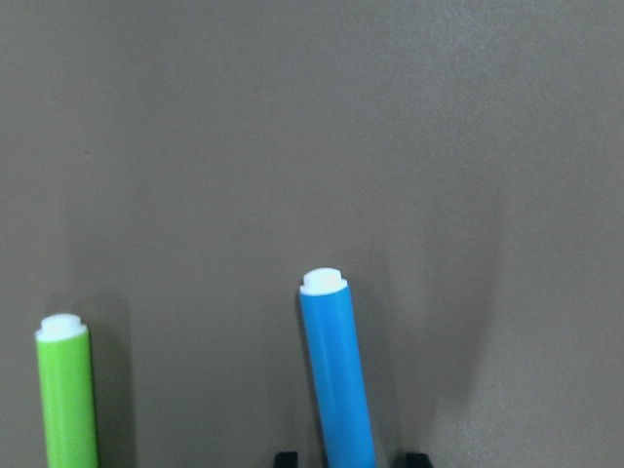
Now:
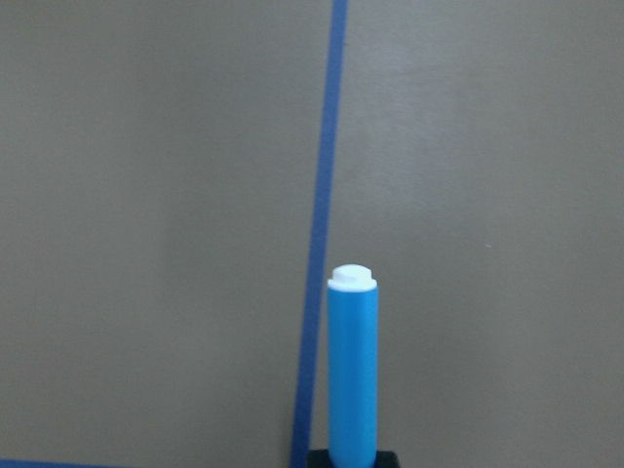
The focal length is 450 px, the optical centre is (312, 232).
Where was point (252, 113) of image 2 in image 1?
out of view
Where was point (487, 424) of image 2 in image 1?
out of view
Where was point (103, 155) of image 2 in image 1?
out of view
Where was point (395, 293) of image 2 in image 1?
out of view
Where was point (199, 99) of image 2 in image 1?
out of view
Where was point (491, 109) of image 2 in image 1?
out of view
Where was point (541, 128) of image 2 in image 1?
out of view
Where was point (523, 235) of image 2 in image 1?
out of view
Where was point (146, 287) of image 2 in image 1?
out of view
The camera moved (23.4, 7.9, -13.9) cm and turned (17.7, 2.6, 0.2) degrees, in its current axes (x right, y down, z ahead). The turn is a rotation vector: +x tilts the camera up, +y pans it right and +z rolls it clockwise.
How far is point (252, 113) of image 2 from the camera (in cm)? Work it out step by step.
Same point in image 1: out of view, so can't triangulate
Depth by eye ≈ 28.9 cm
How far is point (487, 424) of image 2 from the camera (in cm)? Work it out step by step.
Same point in image 1: out of view, so can't triangulate
Depth by eye ≈ 24.7 cm
